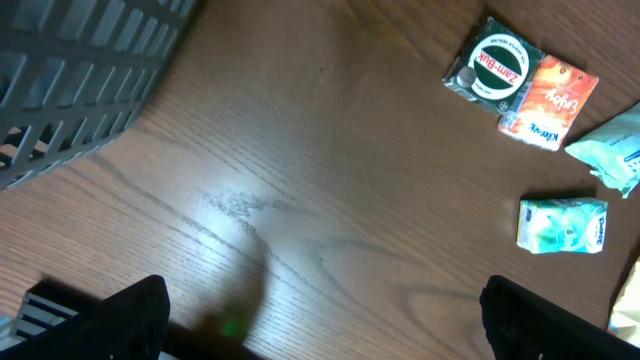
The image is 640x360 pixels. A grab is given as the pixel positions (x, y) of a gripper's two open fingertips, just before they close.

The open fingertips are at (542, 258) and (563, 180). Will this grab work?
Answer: Yes

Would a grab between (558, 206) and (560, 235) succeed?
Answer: No

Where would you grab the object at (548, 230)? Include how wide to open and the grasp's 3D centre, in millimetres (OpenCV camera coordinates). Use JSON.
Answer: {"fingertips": [[549, 256], [556, 183]], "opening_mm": 81, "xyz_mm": [243, 42, 339]}

